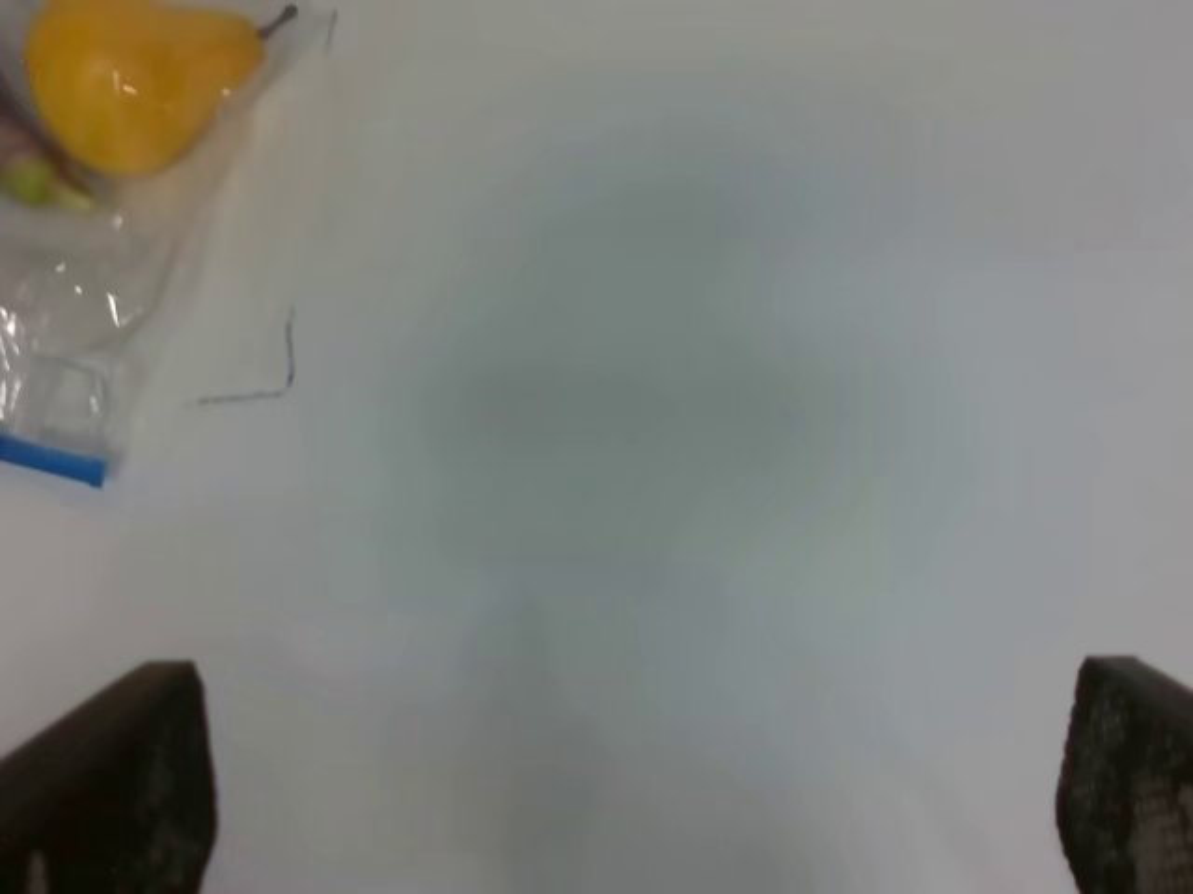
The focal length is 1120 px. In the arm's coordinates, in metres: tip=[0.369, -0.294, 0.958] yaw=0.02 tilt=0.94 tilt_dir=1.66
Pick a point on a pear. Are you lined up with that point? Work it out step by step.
Pear: at (131, 79)
Spot straight below the gripper: below the picture
Error right in the picture ≈ -0.201 m
Error up in the picture ≈ 0.319 m
Picture right, in the arm's axes = (cos(yaw), sin(yaw)) = (cos(0.02), sin(0.02)) = (1.000, 0.020)
Picture up, in the arm's axes = (-sin(yaw), cos(yaw)) = (-0.020, 1.000)
Move = error right × picture right + error up × picture up = -0.201 × (1.000, 0.020) + 0.319 × (-0.020, 1.000) = (-0.207, 0.315) m
Goal = tip + move = (0.369, -0.294) + (-0.207, 0.315) = (0.162, 0.021) m
Distance to move = √((-0.207)² + 0.315²) = 0.377 m
Lined up (within 0.02 m)? 0.377 ≥ 0.02, so no
